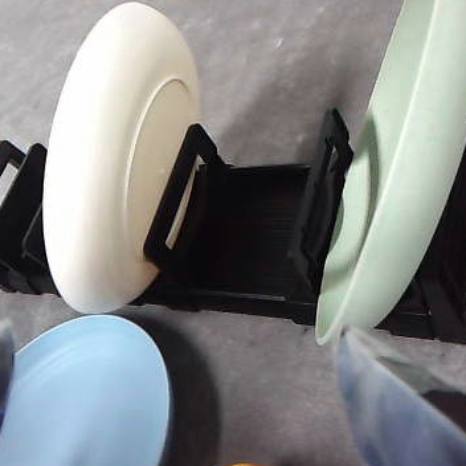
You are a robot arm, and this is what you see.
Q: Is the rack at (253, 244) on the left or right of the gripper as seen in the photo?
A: From what I can see, right.
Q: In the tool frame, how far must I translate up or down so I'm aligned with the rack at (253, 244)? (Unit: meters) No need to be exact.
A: You'd move 0.09 m down.
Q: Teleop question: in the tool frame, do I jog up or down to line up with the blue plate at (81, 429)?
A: It's down in the gripper's frame.
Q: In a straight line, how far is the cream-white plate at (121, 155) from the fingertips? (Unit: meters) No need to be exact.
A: Distance is 0.20 m.
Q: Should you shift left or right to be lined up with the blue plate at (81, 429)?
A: Left, judging by the image.
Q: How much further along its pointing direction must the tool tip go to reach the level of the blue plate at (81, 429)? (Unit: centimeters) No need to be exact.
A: About 23 cm, forward only.
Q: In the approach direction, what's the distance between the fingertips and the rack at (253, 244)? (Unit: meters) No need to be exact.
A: 0.28 m along the approach axis.
